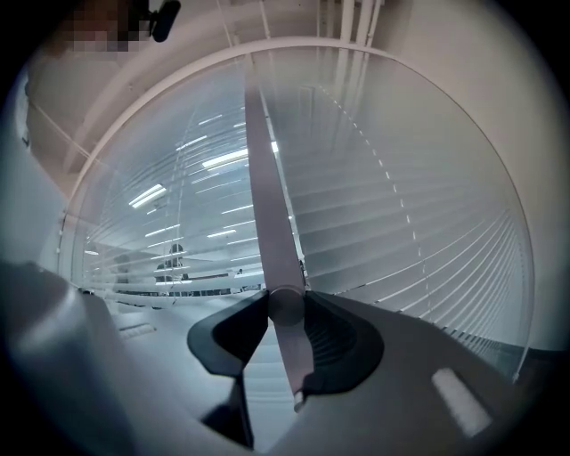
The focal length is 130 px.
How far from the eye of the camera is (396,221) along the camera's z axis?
15.9 centimetres

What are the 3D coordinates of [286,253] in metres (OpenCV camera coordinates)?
(0.000, 0.025, 0.115)

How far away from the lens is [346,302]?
69 mm

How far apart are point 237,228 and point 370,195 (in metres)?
0.195

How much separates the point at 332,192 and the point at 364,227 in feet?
0.210

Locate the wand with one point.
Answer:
(282,183)

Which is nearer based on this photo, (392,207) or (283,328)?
(283,328)

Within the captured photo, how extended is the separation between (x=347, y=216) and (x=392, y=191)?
9.2cm

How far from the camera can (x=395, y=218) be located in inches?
6.32

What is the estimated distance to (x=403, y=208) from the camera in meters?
0.164

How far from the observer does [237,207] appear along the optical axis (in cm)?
18.8

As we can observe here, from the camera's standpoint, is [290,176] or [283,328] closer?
[283,328]

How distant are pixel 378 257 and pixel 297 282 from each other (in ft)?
0.376

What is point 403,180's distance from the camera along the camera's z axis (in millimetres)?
178

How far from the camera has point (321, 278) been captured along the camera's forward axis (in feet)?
0.490

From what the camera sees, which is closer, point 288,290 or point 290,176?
point 288,290

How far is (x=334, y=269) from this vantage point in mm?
151

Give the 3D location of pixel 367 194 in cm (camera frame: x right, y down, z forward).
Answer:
(11.7, -4.4, 17.5)
